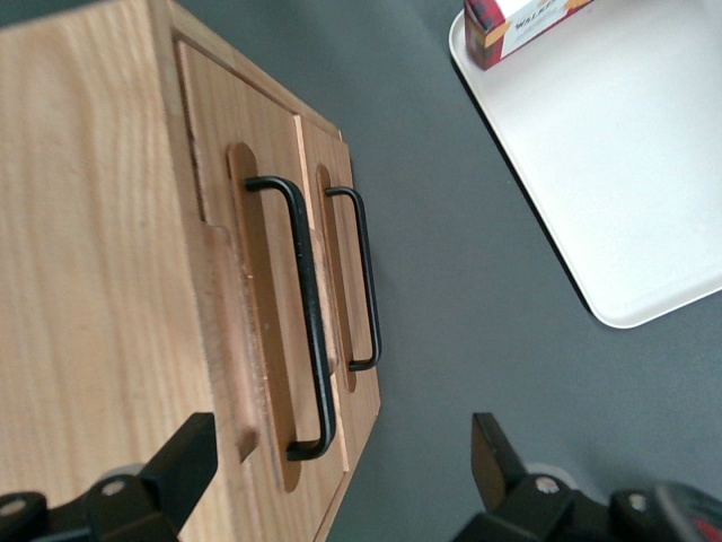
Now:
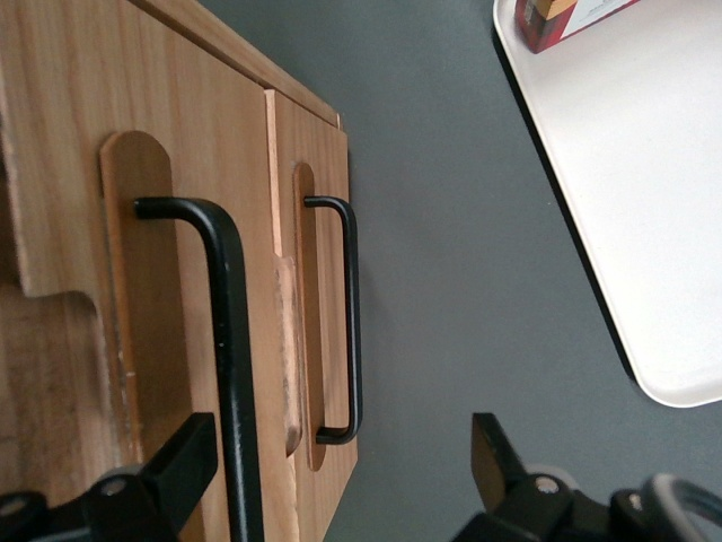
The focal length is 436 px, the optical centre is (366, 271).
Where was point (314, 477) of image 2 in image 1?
[349, 397]
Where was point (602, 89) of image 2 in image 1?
[537, 92]
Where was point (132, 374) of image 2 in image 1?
[251, 276]
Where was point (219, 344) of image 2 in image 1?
[298, 256]
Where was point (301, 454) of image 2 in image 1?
[339, 376]
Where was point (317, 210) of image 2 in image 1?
[334, 199]
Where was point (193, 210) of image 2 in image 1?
[276, 181]
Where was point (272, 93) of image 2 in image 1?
[298, 117]
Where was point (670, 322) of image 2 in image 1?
[612, 263]
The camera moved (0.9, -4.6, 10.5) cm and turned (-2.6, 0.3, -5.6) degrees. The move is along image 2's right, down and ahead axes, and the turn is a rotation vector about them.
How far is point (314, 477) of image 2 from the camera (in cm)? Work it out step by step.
Same point in image 1: (349, 397)
Lens distortion: small
With the camera's turn undone = (349, 397) rotated by (2.6, -0.3, 5.6) degrees = (336, 374)
Disparity in y = 374 - 477 = -103 px
Pixels from centre = 374 - 271 = 103 px
Depth = (focal length * move down - pixels from centre * move ahead) / disparity = (436 * (-4.6) - 103 * 10.5) / (-103) = (-2005.6 - 1081.5) / (-103) = -3087.1 / (-103) = 30.0 cm
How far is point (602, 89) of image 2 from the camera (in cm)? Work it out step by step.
Same point in image 1: (537, 92)
Lens distortion: small
With the camera's turn undone = (537, 92) rotated by (2.6, -0.3, 5.6) degrees = (555, 87)
Disparity in x = 555 - 602 = -47 px
Pixels from centre = 555 - 366 = 189 px
Depth = (focal length * move right - pixels from centre * move ahead) / disparity = (436 * 0.9 - 189 * 10.5) / (-47) = (392.4 - 1984.5) / (-47) = -1592.1 / (-47) = 33.9 cm
